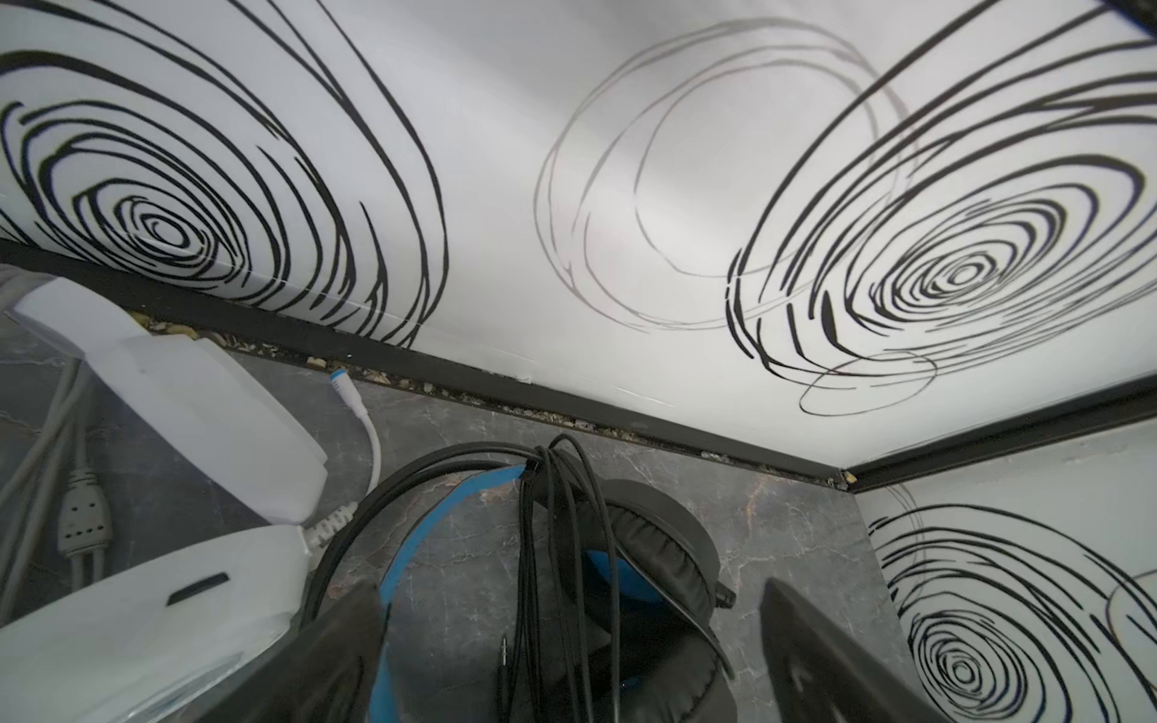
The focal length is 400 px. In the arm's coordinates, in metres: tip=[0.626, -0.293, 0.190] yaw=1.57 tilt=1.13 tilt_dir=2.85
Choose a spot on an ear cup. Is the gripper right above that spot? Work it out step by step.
Ear cup: at (672, 688)
Spot straight below the gripper: (399, 633)
Error right in the picture ≈ 0.103 m
Error up in the picture ≈ -0.023 m
Picture right, in the arm's axes = (cos(yaw), sin(yaw)) = (cos(1.57), sin(1.57)) = (0.001, 1.000)
Picture up, in the arm's axes = (-sin(yaw), cos(yaw)) = (-1.000, 0.001)
Move = error right * picture right + error up * picture up = 0.103 * (0.001, 1.000) + (-0.023) * (-1.000, 0.001) = (0.023, 0.103) m
New position = tip + move = (0.626, -0.293) + (0.023, 0.103) = (0.649, -0.190) m
Distance to move = sqrt(0.023^2 + 0.103^2) = 0.106 m
Lined up (within 0.02 m)? 0.106 >= 0.02, so no
